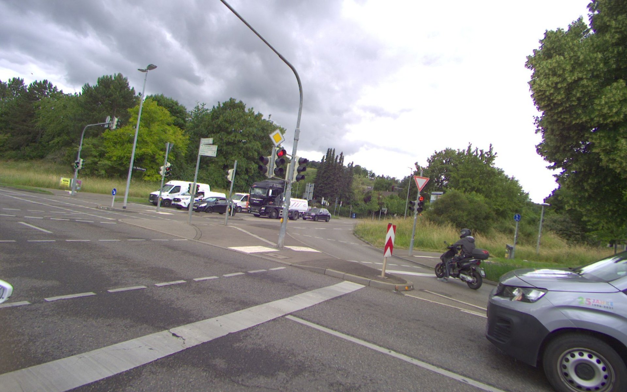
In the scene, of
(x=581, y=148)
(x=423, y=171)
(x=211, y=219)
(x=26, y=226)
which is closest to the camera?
(x=26, y=226)

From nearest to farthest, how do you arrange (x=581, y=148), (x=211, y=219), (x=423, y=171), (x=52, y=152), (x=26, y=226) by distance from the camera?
(x=26, y=226), (x=581, y=148), (x=211, y=219), (x=423, y=171), (x=52, y=152)

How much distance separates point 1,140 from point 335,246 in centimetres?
6277

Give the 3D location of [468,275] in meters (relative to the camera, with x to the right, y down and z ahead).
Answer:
(4.45, 1.97, 9.32)

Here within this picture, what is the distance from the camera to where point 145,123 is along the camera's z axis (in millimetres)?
47148

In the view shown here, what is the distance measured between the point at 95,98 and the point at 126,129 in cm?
674

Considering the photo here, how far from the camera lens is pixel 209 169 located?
52.8 m

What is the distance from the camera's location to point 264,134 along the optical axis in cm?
5826

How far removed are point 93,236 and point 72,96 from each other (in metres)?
61.0

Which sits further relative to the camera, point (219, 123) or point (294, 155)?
point (219, 123)

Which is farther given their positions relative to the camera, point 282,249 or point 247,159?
point 247,159

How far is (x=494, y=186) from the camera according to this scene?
105 feet

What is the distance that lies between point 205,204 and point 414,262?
17.7m

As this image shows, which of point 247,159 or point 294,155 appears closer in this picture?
point 294,155

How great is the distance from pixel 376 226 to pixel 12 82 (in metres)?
85.1

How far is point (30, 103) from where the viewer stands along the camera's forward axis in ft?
174

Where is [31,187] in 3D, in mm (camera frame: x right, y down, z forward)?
(-26197, -1557, 29829)

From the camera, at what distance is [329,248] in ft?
44.6

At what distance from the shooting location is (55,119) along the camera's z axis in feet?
162

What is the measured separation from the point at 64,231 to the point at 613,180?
16321 mm

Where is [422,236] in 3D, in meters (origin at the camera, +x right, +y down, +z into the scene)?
(7.18, 2.07, 21.61)

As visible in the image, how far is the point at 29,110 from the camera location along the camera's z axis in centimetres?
5262

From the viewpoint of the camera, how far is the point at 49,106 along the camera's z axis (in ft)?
152
